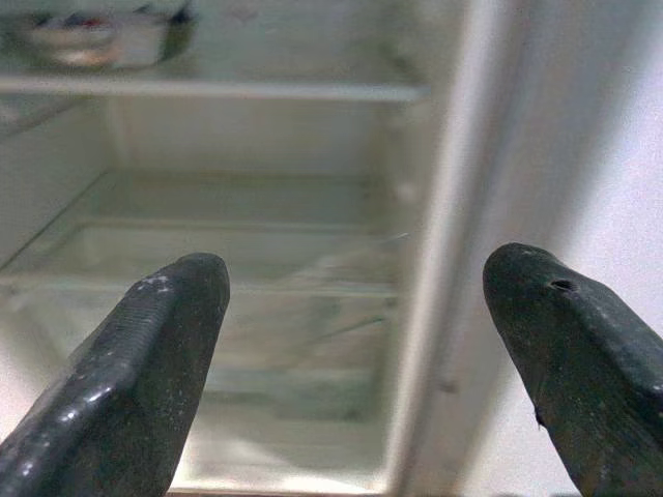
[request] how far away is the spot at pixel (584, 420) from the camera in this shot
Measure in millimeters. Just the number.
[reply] 66
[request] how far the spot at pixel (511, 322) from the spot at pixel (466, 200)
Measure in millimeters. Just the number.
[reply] 139
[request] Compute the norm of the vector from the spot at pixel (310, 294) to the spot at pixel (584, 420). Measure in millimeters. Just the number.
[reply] 333
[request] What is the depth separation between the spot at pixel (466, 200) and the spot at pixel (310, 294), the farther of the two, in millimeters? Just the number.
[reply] 174
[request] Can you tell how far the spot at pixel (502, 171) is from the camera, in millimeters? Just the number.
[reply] 192
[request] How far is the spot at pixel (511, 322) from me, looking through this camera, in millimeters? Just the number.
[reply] 90
